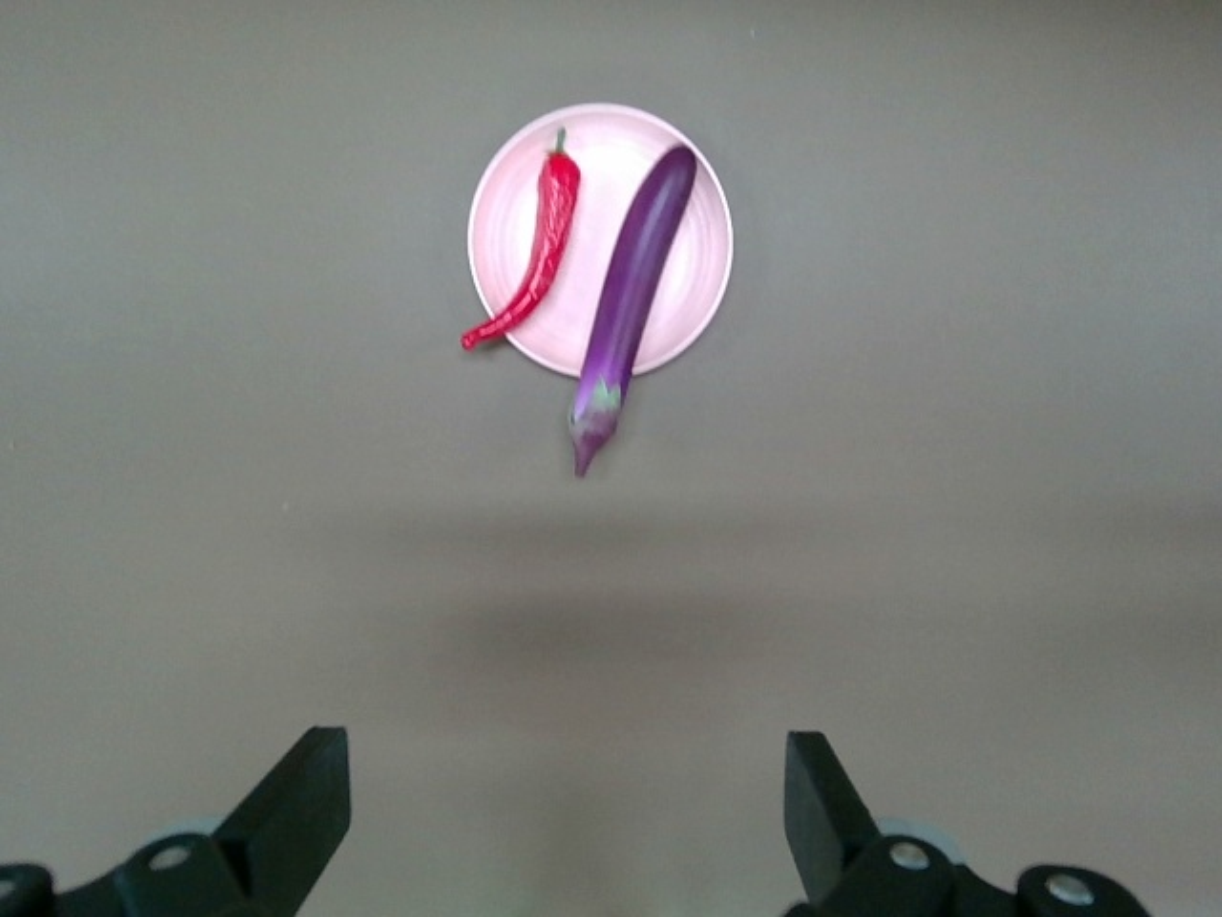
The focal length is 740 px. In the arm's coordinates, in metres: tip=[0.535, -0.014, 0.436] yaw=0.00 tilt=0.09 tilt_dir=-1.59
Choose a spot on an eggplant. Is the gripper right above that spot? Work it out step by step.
Eggplant: at (655, 211)
Spot straight below the gripper: (605, 445)
Offset right in the picture ≈ 0.042 m
Offset up in the picture ≈ 0.175 m
Picture right, in the arm's axes = (cos(yaw), sin(yaw)) = (cos(0.00), sin(0.00)) = (1.000, 0.000)
Picture up, in the arm's axes = (-sin(yaw), cos(yaw)) = (0.000, 1.000)
Move = offset right · picture right + offset up · picture up = 0.042 · (1.000, 0.000) + 0.175 · (0.000, 1.000) = (0.042, 0.175) m
Goal = tip + move = (0.535, -0.014) + (0.042, 0.175) = (0.577, 0.161) m
Length of the move = √(0.042² + 0.175²) = 0.180 m
Lined up (within 0.02 m)? 0.180 ≥ 0.02, so no
